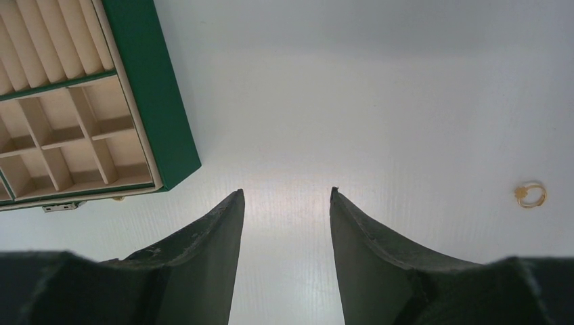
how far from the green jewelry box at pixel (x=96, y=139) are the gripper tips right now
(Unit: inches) 6.9
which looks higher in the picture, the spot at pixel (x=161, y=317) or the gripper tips the gripper tips
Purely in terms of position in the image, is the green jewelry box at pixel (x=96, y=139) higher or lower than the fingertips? higher
